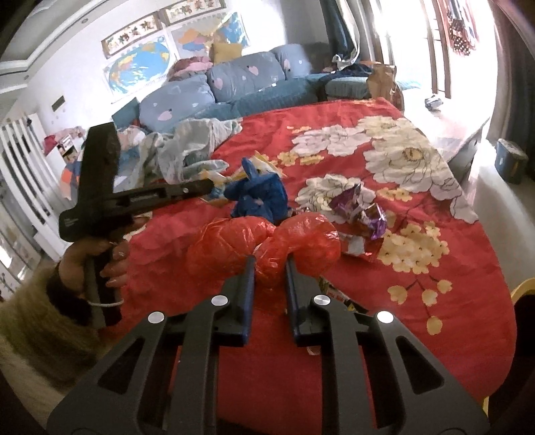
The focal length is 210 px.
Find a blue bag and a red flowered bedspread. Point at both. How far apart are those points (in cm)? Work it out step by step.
Blue bag: at (263, 194), depth: about 22.9 cm
Red flowered bedspread: at (417, 301), depth: about 13.3 cm
Difference in the image plane: about 16.8 cm
Depth difference = 22.9 - 13.3 = 9.6 cm
Distance = sqrt(difference in the image plane^2 + depth difference^2) = sqrt(16.8^2 + 9.6^2) = 19.3 cm
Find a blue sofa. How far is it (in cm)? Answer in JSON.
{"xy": [241, 77], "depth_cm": 215.0}
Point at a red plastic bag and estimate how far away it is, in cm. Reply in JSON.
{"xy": [301, 234], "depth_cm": 11.6}
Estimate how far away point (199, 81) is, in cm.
206.5
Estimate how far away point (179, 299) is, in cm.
20.5
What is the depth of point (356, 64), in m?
1.728
